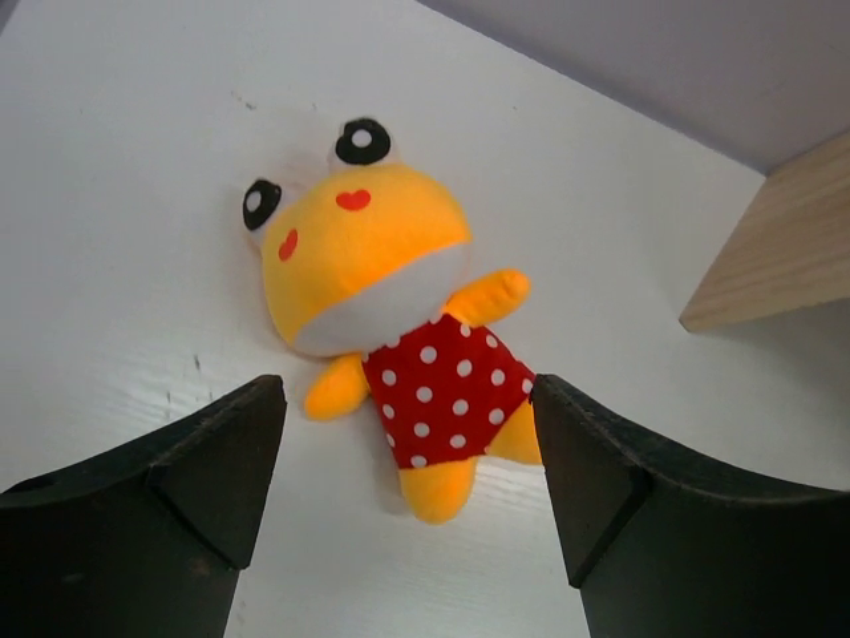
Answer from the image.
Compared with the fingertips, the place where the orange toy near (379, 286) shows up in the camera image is higher.
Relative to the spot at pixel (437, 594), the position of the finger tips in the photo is higher.
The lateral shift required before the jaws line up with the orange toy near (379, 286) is 0.6 in to the left.
